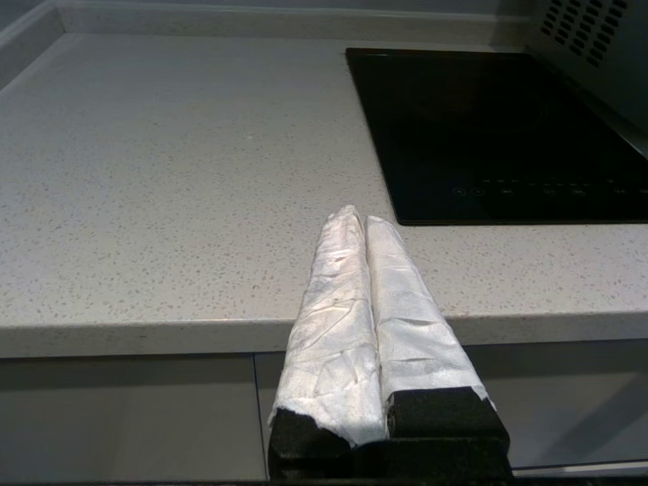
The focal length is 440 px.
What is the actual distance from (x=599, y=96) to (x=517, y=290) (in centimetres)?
39.2

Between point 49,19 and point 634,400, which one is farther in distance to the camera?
point 49,19

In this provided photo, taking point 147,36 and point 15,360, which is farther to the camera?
point 147,36

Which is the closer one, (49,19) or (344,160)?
(344,160)

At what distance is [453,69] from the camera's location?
679 millimetres

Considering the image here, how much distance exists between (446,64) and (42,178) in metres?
0.585

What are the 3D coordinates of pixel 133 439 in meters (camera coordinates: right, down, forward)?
(-0.189, 0.196, 0.427)

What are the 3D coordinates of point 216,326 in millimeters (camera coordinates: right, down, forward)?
(-79, 61, 319)

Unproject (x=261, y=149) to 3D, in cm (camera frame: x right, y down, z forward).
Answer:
(-7.0, -10.5, 49.2)

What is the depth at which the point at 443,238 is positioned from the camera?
1.295 ft

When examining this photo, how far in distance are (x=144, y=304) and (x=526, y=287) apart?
0.303 meters

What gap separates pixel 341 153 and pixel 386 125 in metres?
0.084

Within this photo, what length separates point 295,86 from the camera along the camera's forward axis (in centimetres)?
62.3

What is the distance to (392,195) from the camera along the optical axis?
43.1 cm

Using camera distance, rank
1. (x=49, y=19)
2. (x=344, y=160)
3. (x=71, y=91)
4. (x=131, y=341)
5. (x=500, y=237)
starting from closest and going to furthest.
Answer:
1. (x=131, y=341)
2. (x=500, y=237)
3. (x=344, y=160)
4. (x=71, y=91)
5. (x=49, y=19)

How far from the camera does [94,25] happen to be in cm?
73.6

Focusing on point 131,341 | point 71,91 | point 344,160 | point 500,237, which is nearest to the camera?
point 131,341

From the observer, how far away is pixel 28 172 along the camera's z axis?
17.33 inches

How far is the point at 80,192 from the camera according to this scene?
420mm

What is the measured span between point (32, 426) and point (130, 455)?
0.324 ft

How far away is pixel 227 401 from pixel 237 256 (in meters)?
0.135

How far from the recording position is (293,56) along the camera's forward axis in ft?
2.312

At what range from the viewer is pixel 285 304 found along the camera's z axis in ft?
1.083
